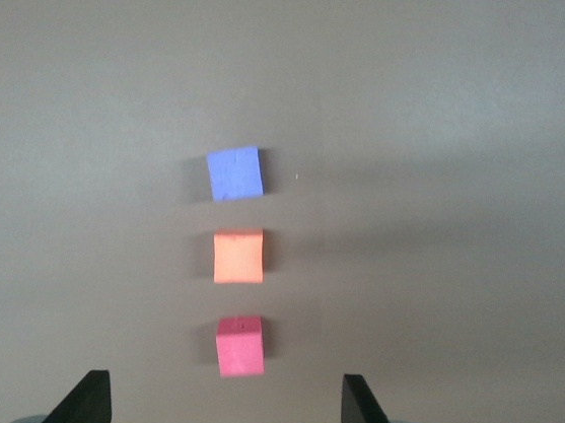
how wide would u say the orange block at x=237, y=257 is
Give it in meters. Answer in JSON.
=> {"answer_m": 0.062}
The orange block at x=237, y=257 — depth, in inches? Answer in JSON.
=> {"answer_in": 19.7}
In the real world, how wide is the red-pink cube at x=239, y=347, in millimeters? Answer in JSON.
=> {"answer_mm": 62}
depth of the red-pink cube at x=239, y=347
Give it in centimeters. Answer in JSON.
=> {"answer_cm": 52.3}
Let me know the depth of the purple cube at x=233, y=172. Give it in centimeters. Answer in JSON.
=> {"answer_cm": 47.5}
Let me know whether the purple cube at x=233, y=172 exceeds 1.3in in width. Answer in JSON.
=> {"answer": true}
